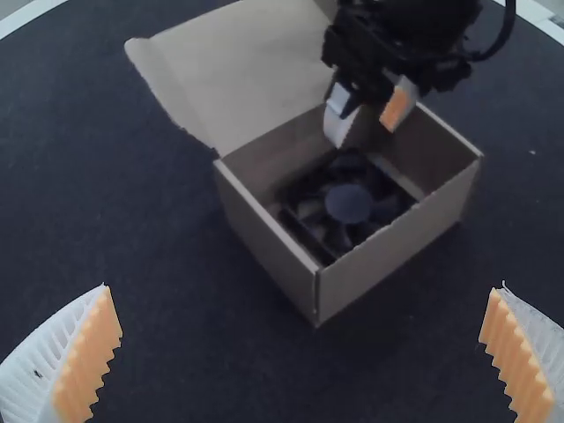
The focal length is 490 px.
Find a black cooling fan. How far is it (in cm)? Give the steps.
Location: (345, 205)
Endpoints: (295, 235), (384, 173)
Apparent size = √((384 − 295)² + (235 − 173)²) = 108 px
Physical size ≈ 9.7 cm
Distance = focal length × physical size / apparent size = 490 × 9.7 / 108 = 44.0 cm
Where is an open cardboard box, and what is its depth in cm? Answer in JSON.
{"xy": [370, 265], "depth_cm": 35.7}
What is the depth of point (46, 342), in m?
0.099
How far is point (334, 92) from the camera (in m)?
0.366
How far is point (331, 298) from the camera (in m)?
0.350
